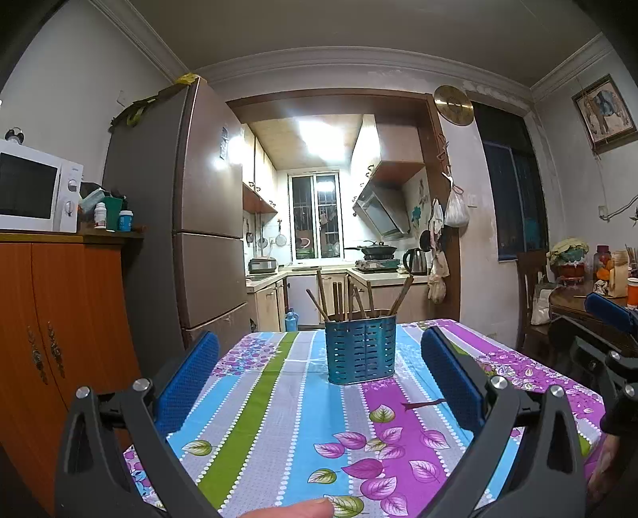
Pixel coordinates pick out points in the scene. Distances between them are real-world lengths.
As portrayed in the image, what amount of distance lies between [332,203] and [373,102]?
227.4 cm

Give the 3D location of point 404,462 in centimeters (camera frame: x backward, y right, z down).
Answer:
(-22.1, 10.7, 25.3)

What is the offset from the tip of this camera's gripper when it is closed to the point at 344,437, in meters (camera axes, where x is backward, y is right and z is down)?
(-0.163, 0.037, 0.221)

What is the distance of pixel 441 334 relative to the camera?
9.7 cm

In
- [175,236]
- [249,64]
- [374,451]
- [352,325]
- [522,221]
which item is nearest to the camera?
[374,451]

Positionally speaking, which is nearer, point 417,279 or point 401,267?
point 417,279

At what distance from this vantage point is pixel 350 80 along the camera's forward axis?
1.37 meters

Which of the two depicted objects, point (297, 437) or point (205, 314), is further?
point (205, 314)

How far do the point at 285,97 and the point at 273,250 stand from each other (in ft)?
8.01

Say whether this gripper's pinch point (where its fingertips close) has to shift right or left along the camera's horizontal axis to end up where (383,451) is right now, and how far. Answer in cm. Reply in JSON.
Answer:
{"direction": "right", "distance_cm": 8.6}

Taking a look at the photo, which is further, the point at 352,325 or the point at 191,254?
the point at 191,254

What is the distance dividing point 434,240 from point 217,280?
1.32 meters

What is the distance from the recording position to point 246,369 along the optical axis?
548 millimetres

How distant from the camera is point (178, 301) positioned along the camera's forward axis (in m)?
0.77

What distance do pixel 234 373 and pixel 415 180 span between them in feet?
6.76

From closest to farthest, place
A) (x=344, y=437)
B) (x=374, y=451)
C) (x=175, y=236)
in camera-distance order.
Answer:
(x=374, y=451), (x=344, y=437), (x=175, y=236)

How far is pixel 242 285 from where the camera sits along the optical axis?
4.123 ft

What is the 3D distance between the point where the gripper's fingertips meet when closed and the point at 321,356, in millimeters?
541

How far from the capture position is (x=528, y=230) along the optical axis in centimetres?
148.9

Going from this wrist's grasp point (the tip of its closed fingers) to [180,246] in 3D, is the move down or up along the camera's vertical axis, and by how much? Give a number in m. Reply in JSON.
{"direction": "up", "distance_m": 0.095}

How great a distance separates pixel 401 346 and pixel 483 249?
120.7 cm

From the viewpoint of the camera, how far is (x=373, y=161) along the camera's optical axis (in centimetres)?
187.4

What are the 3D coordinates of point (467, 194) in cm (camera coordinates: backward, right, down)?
(-138.0, 99.1, -46.4)

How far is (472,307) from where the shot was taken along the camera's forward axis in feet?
4.61

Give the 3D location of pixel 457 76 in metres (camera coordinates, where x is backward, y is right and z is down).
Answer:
(-1.336, 1.141, -1.549)

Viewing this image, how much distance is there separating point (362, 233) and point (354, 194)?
0.63 metres

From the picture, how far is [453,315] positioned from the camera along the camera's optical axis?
1448 millimetres
